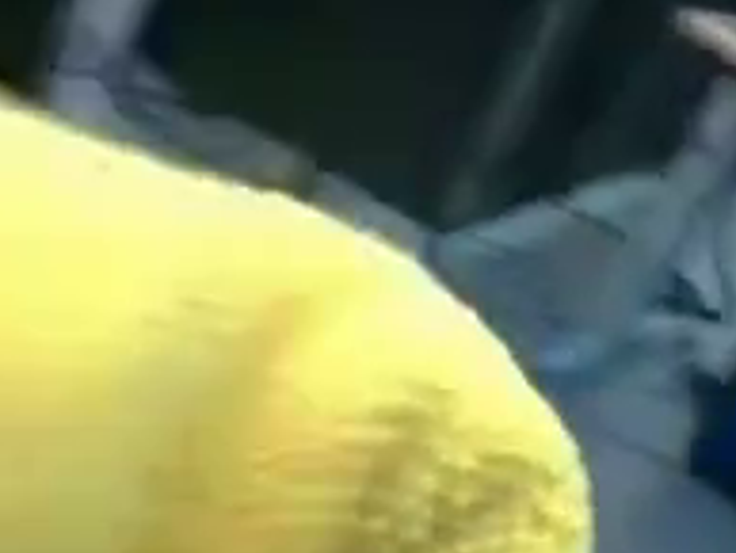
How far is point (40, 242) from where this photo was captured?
3.67 inches

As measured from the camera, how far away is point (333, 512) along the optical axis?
0.085 meters

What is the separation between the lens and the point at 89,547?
8.7cm

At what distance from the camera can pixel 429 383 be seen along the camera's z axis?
8.7 cm

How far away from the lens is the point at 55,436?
0.290 ft

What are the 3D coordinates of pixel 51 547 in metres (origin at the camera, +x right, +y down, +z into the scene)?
(-0.023, 0.020, 0.087)

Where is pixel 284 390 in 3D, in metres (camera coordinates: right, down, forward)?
(-0.006, 0.008, 0.088)

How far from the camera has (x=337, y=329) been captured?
0.298ft

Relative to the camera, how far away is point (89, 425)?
8.9cm

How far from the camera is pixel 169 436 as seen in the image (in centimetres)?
8.8

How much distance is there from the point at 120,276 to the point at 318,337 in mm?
16

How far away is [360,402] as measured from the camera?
0.086 metres

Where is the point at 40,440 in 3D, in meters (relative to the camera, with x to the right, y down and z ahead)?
(-0.024, 0.012, 0.088)
